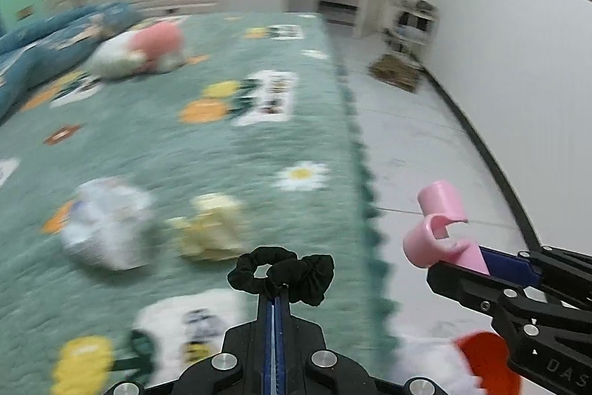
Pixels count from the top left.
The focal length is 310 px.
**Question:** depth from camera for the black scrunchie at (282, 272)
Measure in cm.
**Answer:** 12.0 cm

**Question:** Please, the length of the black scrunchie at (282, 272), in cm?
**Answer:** 4.2 cm

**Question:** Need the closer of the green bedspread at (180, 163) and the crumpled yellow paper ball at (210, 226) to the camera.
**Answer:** the crumpled yellow paper ball

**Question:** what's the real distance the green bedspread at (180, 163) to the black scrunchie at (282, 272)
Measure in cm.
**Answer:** 36.3 cm

